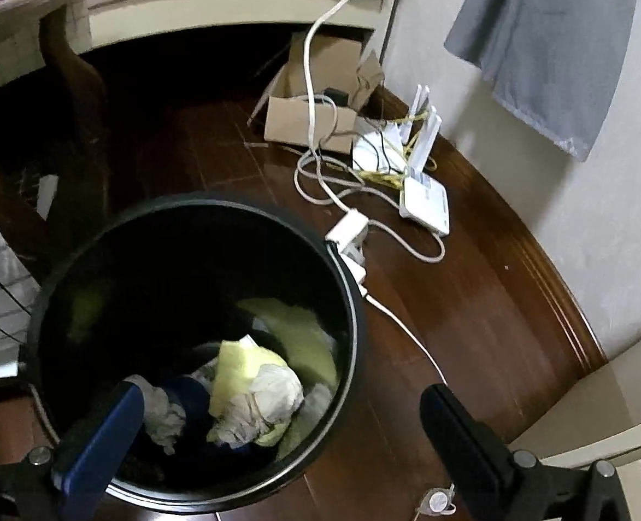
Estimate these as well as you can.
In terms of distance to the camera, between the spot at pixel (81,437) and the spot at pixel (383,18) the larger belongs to the spot at pixel (383,18).
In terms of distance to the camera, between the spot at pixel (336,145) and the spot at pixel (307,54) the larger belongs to the spot at pixel (336,145).
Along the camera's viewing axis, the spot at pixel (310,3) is 64 centimeters out.
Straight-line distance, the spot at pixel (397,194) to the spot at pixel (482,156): 23 centimeters.
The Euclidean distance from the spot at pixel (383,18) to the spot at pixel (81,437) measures 102 centimeters.
